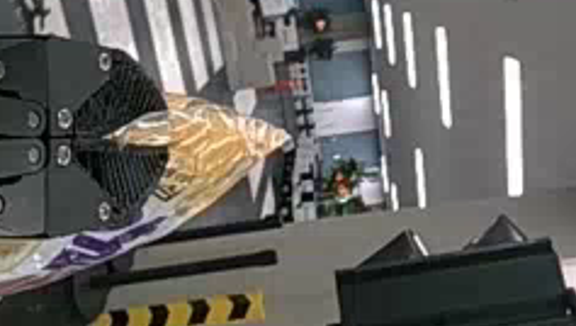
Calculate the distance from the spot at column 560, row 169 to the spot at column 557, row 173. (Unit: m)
Approx. 0.05 metres.

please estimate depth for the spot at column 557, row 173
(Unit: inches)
Approx. 135 inches.

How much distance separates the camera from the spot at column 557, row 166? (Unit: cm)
Approx. 342 centimetres.

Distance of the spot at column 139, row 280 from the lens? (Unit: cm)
Approx. 246 centimetres.

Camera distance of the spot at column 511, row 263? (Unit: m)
Approx. 1.63 metres.

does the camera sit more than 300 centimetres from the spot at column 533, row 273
No.

